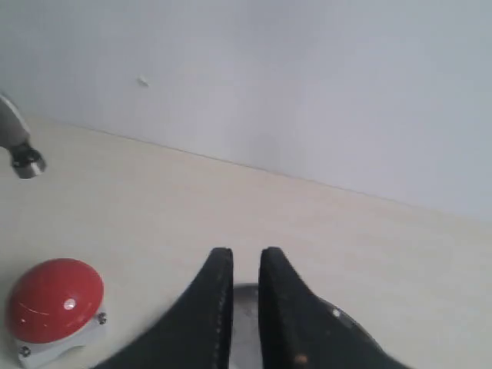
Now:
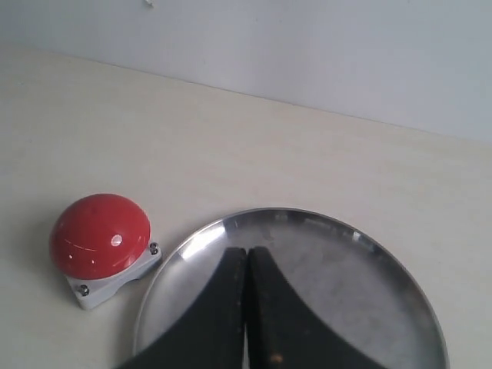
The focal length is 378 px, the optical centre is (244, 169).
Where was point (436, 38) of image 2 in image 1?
[405, 122]
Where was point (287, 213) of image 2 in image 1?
hidden
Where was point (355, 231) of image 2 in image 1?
[334, 309]
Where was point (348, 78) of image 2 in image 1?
[327, 152]
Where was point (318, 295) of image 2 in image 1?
out of view
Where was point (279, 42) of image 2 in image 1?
[262, 119]
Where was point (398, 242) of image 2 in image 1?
[376, 320]
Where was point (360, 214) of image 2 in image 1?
[340, 290]
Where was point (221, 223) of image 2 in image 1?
hidden
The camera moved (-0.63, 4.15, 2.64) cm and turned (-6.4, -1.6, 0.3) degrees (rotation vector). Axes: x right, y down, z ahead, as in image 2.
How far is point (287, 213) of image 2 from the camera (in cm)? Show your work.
In image 1: hidden, so can't triangulate
Estimated depth ≈ 44.3 cm
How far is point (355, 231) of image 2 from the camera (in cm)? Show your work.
In image 1: (334, 309)
Lens distortion: small
Without the rotation = (334, 309) rotated by (6.4, 1.6, -0.3) degrees = (343, 263)
Disparity in y = 263 - 231 = 32 px
Pixels from centre = 263 - 169 = 94 px
Depth = (focal length · move down - pixels from centre · move ahead) / disparity = (378 · 4.15 - 94 · 2.64) / 32 = (1568.7 - 248.16) / 32 = 1320.54 / 32 = 41.3 cm
